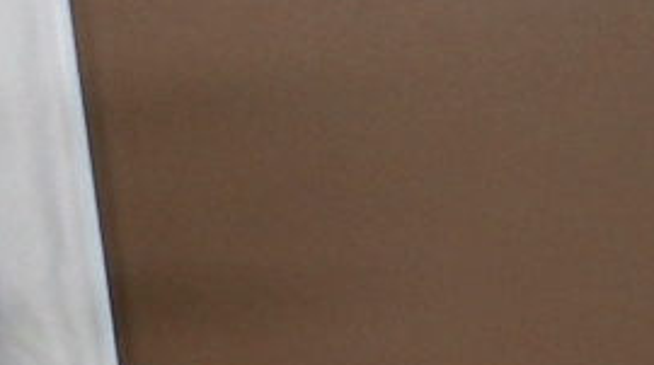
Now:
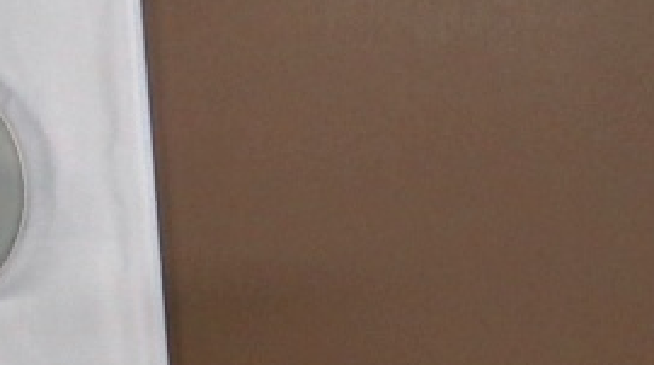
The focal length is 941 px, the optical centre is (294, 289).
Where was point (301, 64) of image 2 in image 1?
[274, 166]
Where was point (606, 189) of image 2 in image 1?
[624, 297]
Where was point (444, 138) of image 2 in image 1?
[441, 246]
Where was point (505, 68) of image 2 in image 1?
[510, 166]
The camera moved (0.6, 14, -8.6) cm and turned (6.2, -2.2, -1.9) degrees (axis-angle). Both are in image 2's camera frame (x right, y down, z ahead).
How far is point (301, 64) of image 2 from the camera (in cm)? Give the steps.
Match in image 1: (274, 166)
Lens distortion: small
With the camera's turn undone = (274, 166) rotated by (-6.2, 2.2, 1.9) degrees = (313, 269)
Parallax in y = 269 - 64 = 205 px
Pixels from centre = 269 - 289 = -20 px
Depth = (focal length * move down - pixels from centre * move ahead) / parallax = (941 * 14 - (-20) * (-8.6)) / 205 = (13174 - 172) / 205 = 13002 / 205 = 63.4 cm
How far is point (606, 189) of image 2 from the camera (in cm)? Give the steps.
Match in image 1: (624, 297)
Lens distortion: small
With the camera's turn undone = (624, 297) rotated by (-6.2, 2.2, 1.9) degrees = (666, 412)
Parallax in y = 412 - 189 = 223 px
Pixels from centre = 412 - 289 = 123 px
Depth = (focal length * move down - pixels from centre * move ahead) / parallax = (941 * 14 - 123 * (-8.6)) / 223 = (13174 - (-1057.8)) / 223 = 14231.8 / 223 = 63.8 cm
